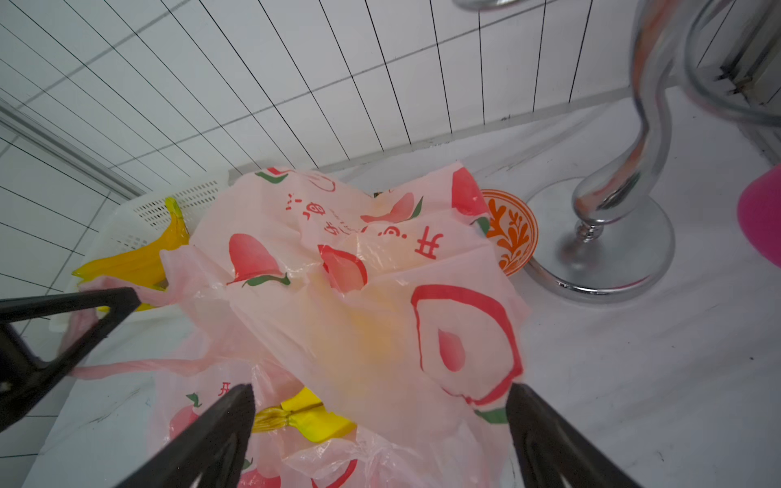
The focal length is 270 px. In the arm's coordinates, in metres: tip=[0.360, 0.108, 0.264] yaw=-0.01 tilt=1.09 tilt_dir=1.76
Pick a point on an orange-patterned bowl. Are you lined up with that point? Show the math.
Orange-patterned bowl: pixel (513, 232)
Where the gripper would land, going straight down: (462, 426)
Error right in the picture ≈ 0.094 m
Error up in the picture ≈ 0.185 m
Picture right, in the arm's axes = (cos(yaw), sin(yaw)) = (cos(-0.01), sin(-0.01)) = (1.000, -0.010)
Picture up, in the arm's axes = (-sin(yaw), cos(yaw)) = (0.010, 1.000)
Move = error right * picture right + error up * picture up = 0.094 * (1.000, -0.010) + 0.185 * (0.010, 1.000) = (0.096, 0.184) m
New position = tip + move = (0.360, 0.108) + (0.096, 0.184) = (0.456, 0.292) m
Length of the move = sqrt(0.096^2 + 0.184^2) = 0.208 m
Lined up (within 0.02 m)? 0.208 >= 0.02, so no
